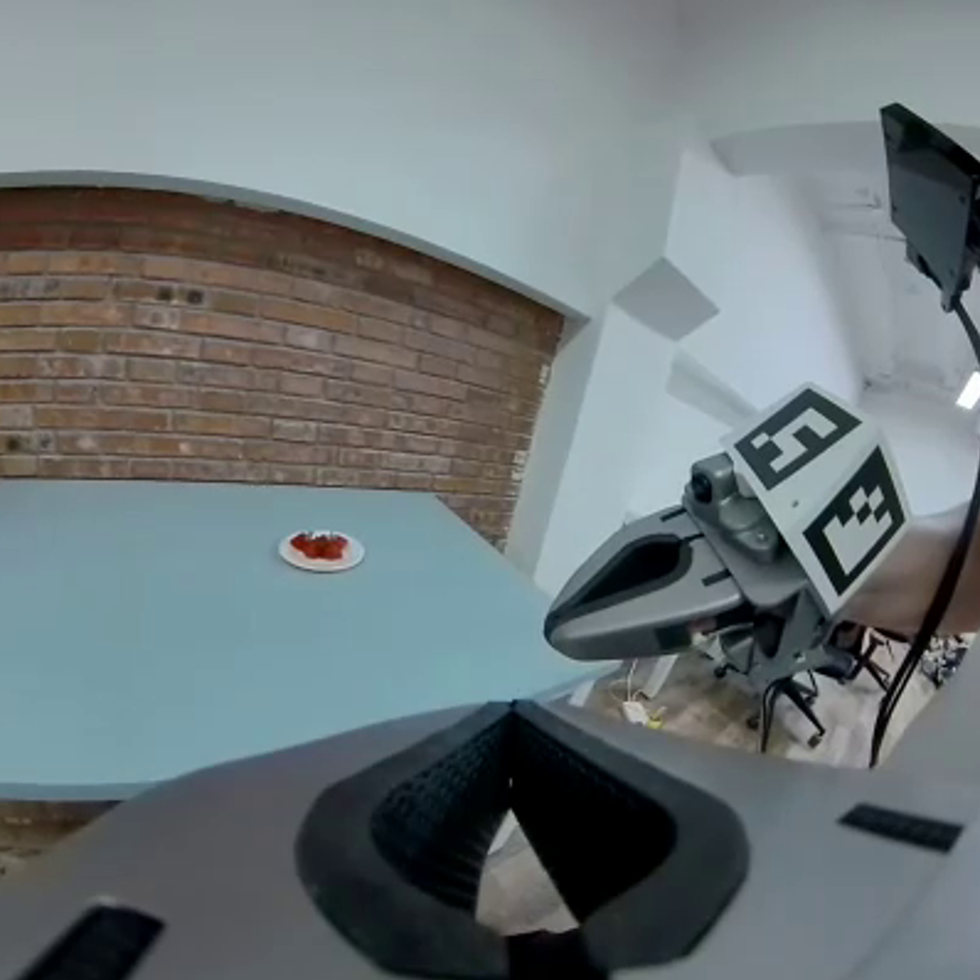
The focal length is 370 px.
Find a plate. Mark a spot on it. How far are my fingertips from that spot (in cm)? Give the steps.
Where the fingertips would meet: at (534, 699), depth: about 11.0 cm
Plate: at (291, 555), depth: about 59.1 cm
Ahead = object depth - fingertip depth = 59.1 - 11.0 = 48.1 cm
Right of the fingertips: about -38.5 cm
Down from the fingertips: about -0.8 cm
Distance = sqrt(ahead^2 + right^2 + down^2) = sqrt(48.1^2 + (-38.5)^2 + (-0.8)^2) = 61.6 cm
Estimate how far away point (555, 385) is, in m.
1.229
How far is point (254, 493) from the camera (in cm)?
80.7
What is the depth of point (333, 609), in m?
0.524
